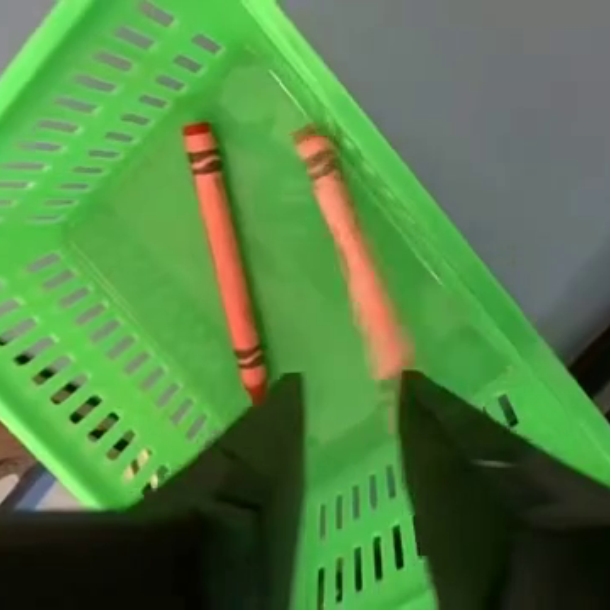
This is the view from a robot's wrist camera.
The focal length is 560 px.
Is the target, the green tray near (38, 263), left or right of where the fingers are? Left, judging by the image.
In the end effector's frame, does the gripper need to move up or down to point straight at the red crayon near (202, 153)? You'd move up.
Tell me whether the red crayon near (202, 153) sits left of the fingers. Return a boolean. true
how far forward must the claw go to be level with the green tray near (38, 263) Approx. 6.8 centimetres.
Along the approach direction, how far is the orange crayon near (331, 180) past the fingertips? Estimated 6.0 centimetres.
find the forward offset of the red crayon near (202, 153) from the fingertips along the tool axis Approximately 6.9 centimetres.
